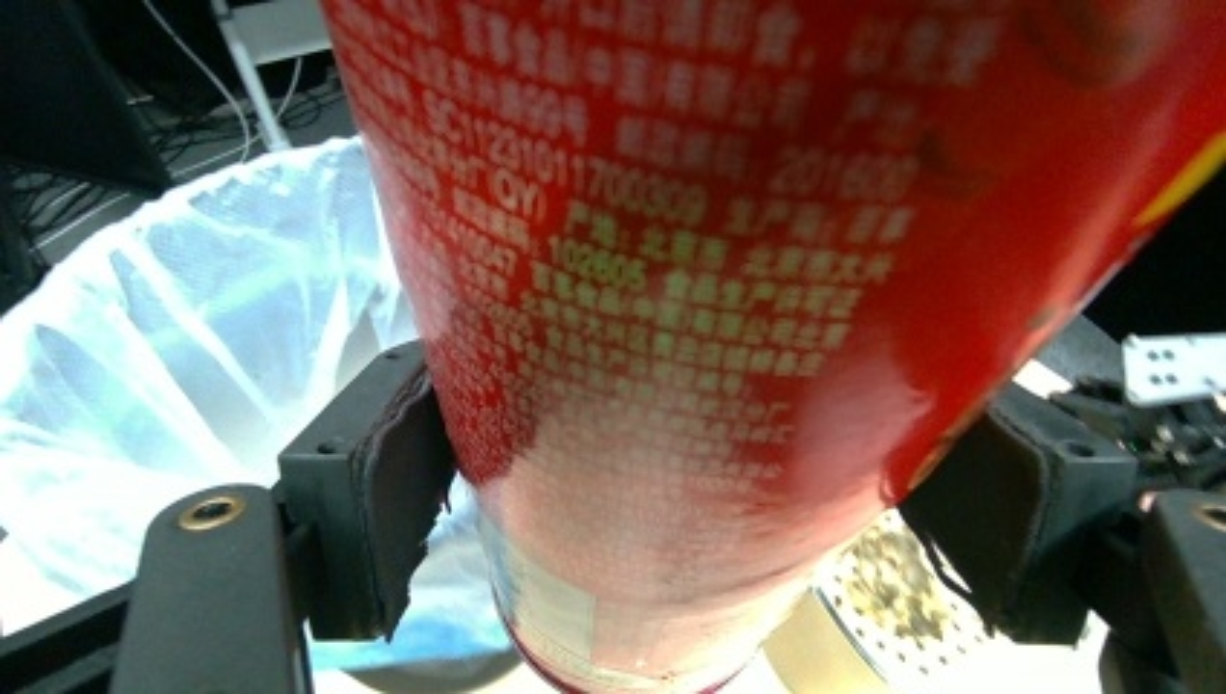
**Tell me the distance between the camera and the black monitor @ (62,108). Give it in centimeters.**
138.4

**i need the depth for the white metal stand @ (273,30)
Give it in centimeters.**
164.5

